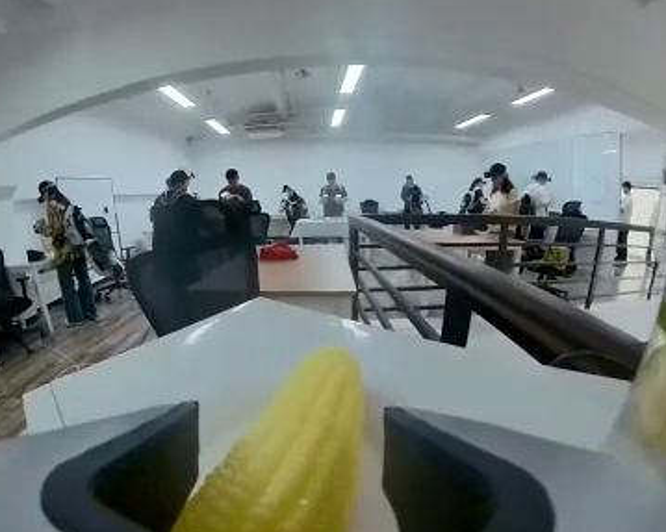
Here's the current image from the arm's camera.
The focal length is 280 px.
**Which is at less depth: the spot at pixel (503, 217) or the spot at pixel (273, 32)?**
the spot at pixel (273, 32)

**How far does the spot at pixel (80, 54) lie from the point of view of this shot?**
about 1.41 m

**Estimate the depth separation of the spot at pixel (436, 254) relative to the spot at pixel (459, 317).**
about 0.11 m

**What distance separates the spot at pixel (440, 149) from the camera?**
about 5.68 m

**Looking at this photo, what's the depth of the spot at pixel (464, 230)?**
about 2.76 m

